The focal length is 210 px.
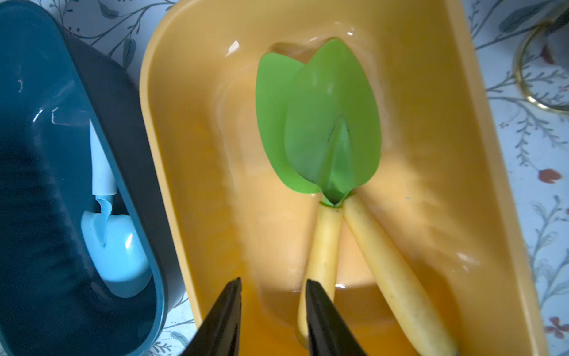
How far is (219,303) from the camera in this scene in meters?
0.078

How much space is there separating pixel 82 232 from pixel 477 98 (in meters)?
0.299

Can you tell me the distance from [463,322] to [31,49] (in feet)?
1.201

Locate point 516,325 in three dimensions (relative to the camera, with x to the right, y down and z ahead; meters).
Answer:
(0.103, 0.061, 0.097)

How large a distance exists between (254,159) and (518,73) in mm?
190

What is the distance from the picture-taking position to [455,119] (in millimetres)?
102

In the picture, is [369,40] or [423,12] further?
[369,40]

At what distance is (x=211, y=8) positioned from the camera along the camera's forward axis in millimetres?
117

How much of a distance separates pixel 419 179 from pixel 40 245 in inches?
13.03

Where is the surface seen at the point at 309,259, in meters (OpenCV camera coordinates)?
(0.017, 0.053, 0.146)

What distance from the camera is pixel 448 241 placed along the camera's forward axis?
13.3 cm

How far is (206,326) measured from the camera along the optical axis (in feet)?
0.223

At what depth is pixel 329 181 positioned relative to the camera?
13.7cm

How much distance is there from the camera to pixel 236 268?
162 millimetres

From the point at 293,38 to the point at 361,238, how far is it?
0.143 metres

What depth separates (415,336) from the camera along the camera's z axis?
0.420ft

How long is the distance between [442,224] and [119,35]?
0.308 metres

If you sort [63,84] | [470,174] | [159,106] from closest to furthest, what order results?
[470,174] → [159,106] → [63,84]

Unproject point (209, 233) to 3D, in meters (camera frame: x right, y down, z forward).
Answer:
(-0.053, 0.036, 0.142)

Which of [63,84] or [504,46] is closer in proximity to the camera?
[504,46]

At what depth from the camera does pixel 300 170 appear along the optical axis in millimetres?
135

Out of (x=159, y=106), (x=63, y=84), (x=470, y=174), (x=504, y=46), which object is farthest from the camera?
(x=63, y=84)

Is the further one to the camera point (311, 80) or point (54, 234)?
point (54, 234)
